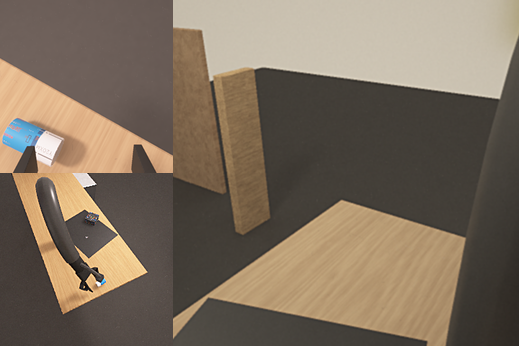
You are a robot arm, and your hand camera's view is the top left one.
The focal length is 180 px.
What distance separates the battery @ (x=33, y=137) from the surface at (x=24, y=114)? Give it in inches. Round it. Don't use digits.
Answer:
two inches
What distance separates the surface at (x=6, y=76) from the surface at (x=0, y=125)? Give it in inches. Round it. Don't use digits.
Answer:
three inches
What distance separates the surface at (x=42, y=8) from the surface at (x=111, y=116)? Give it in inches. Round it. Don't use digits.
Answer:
thirty-seven inches
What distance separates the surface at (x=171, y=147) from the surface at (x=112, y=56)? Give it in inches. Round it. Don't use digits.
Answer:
twenty-six inches
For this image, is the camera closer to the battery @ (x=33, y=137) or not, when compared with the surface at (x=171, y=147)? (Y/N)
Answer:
Y
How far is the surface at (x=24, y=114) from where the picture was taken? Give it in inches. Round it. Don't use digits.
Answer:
nine inches
